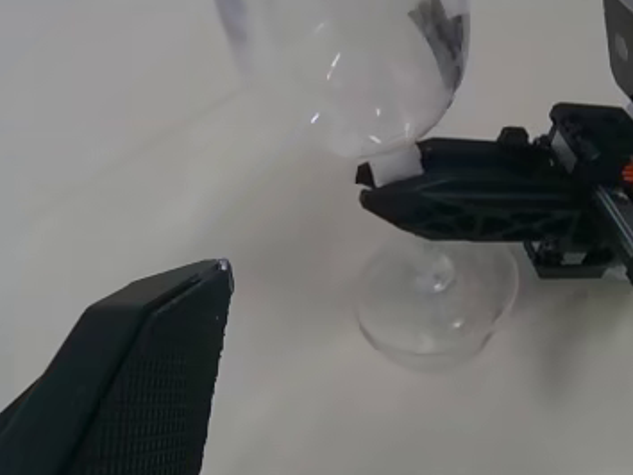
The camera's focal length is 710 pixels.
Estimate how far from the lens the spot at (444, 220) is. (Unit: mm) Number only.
238

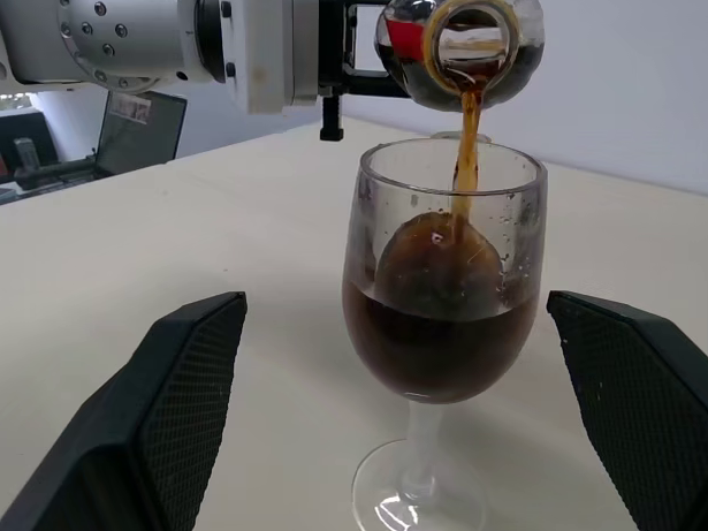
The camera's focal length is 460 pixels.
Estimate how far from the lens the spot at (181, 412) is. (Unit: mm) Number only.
67

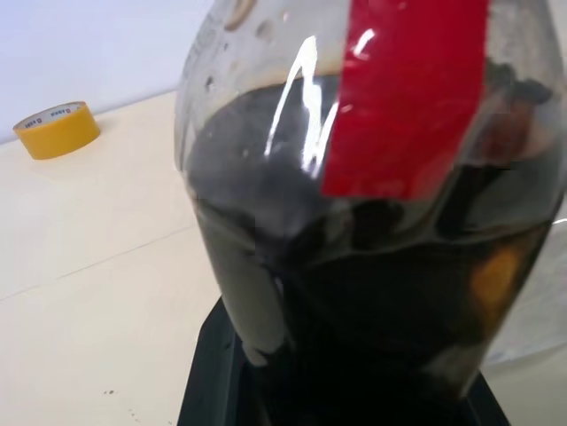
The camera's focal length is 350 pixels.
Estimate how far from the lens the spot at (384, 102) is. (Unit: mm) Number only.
61

